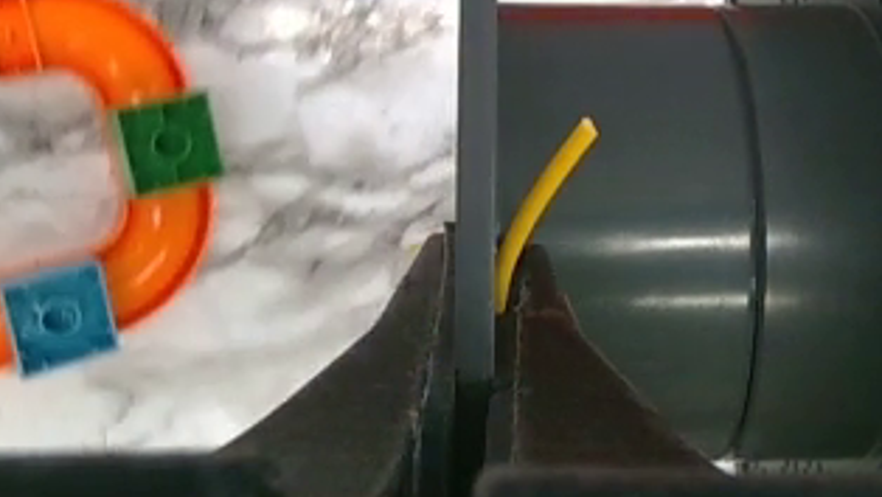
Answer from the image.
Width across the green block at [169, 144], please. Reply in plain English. A grasp on the green block at [169, 144] requires a jaw opening of about 1.2 inches.
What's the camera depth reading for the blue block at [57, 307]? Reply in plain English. The range from the camera to the blue block at [57, 307] is 14.2 inches.
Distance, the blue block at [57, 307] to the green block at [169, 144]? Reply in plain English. In the real scene, the blue block at [57, 307] and the green block at [169, 144] are separated by 2.5 inches, point to point.
